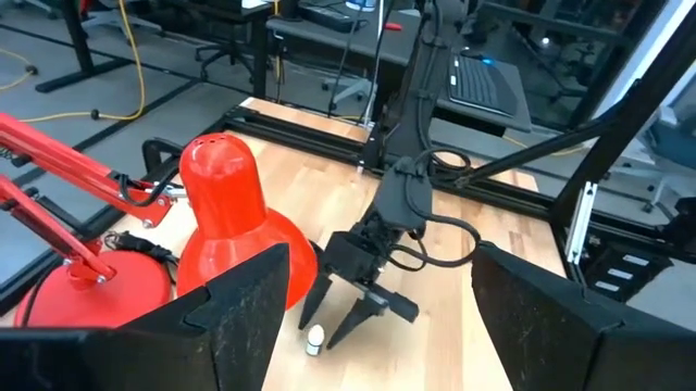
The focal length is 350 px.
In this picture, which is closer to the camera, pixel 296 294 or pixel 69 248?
pixel 296 294

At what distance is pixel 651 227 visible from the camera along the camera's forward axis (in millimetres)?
732

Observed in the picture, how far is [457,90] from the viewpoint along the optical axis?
3.365 ft

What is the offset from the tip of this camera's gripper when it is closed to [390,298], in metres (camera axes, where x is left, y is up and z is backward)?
(-0.035, -0.094, -0.293)

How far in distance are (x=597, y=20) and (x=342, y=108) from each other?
2733 millimetres

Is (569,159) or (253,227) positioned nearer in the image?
(253,227)

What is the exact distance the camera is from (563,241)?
67.9 centimetres

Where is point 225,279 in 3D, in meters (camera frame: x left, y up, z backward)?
(0.028, -0.018, -0.078)

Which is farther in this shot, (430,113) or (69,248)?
(430,113)

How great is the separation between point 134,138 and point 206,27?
1.90 metres

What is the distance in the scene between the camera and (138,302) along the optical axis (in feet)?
1.32

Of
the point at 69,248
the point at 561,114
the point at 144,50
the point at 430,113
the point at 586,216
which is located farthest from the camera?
the point at 561,114

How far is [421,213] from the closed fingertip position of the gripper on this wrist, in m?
0.27

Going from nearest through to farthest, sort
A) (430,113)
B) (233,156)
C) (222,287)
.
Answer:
(222,287) < (233,156) < (430,113)

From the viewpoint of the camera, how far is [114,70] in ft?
9.45

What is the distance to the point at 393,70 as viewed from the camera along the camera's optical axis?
37.21 inches

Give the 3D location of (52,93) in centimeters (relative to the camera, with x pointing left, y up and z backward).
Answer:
(208.4, 73.7, -242.7)

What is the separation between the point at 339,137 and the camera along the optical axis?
0.82 metres

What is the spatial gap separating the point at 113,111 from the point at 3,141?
2.58 meters

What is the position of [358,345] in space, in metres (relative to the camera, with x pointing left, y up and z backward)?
(-0.009, -0.184, -0.440)

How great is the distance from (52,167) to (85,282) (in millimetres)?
165

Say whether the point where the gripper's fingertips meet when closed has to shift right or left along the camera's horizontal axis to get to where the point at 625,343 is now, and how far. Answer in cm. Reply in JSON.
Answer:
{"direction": "right", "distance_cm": 3.2}

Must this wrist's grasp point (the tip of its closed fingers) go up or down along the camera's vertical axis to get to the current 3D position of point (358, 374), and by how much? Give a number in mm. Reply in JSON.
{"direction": "down", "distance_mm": 187}

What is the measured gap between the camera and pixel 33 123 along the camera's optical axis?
2.13m

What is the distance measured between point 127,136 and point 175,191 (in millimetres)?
2331

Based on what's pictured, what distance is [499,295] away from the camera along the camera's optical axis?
89mm

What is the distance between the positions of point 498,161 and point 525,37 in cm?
367.6
